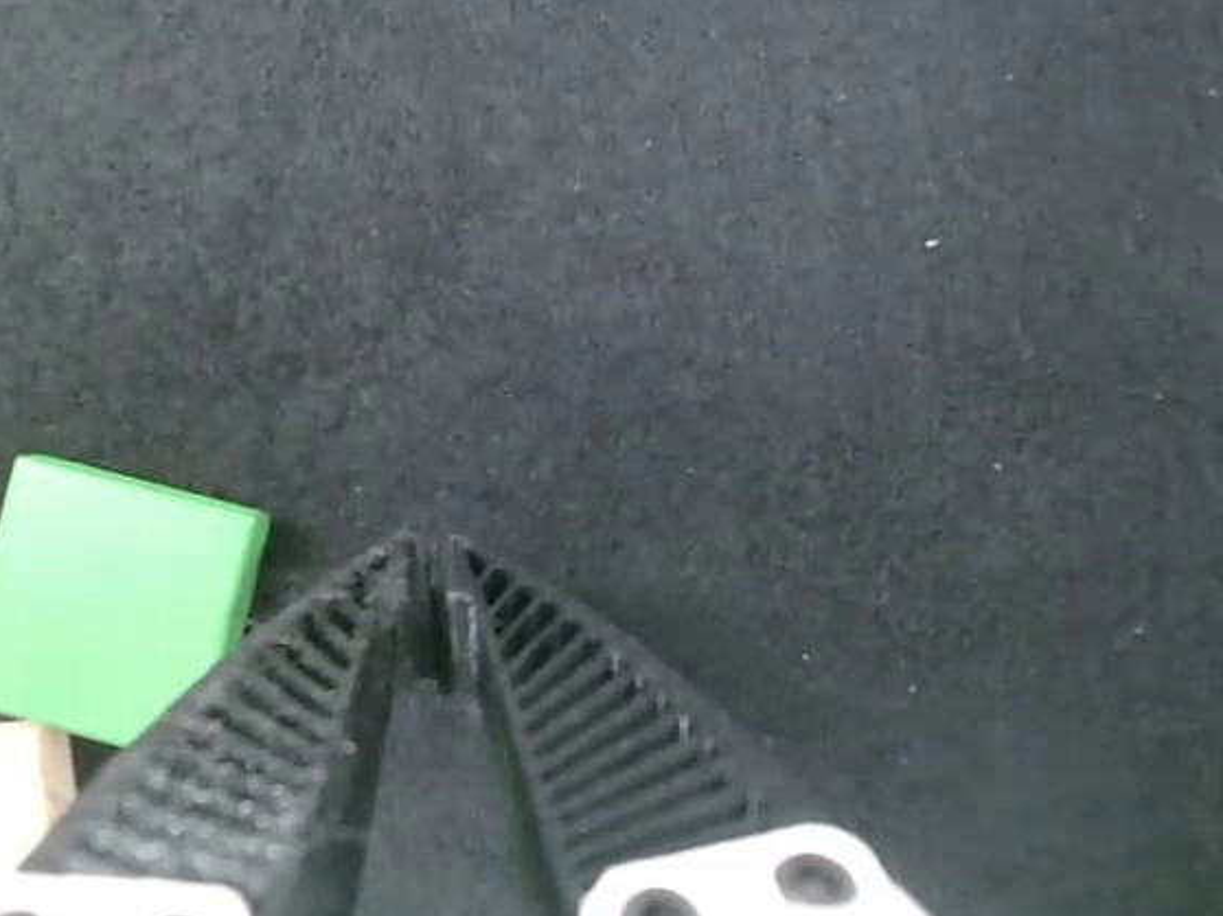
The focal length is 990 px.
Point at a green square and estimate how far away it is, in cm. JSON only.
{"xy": [119, 579], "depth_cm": 13.7}
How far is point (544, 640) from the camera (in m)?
0.10
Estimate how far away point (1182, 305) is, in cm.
13.6
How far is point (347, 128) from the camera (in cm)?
14.4
